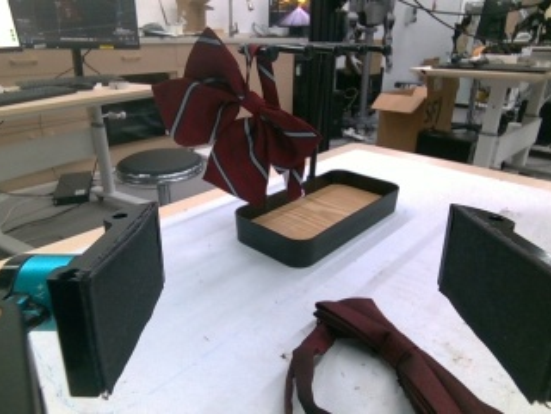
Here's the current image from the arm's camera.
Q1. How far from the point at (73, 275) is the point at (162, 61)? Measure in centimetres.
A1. 290.7 cm

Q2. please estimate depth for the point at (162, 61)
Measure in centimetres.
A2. 265.7 cm

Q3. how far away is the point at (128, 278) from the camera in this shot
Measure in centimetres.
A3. 7.8 cm

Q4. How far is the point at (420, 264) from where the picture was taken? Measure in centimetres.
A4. 35.7 cm

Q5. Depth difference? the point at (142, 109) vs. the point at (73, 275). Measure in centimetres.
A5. 264.8 cm

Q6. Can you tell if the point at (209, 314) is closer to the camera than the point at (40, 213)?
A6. yep

